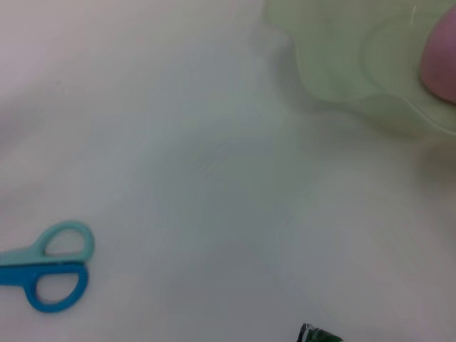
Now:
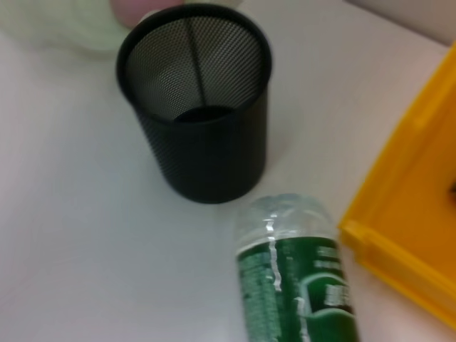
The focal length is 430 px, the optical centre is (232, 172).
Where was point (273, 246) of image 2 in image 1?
out of view
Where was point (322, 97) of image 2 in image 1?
out of view
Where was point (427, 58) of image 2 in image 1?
out of view
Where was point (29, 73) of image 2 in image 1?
[300, 137]
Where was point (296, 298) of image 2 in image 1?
out of view
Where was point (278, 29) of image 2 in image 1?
out of view
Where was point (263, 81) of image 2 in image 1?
out of view
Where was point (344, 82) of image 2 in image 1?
out of view
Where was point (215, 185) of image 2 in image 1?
out of view
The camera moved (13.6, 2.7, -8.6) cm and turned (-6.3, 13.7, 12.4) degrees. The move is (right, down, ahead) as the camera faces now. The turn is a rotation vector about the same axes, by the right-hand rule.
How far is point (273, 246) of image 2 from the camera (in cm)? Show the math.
Match in image 1: out of view, so can't triangulate
Depth ~ 22.9 cm
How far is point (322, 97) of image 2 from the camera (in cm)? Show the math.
Match in image 1: out of view, so can't triangulate
Depth ~ 33.7 cm
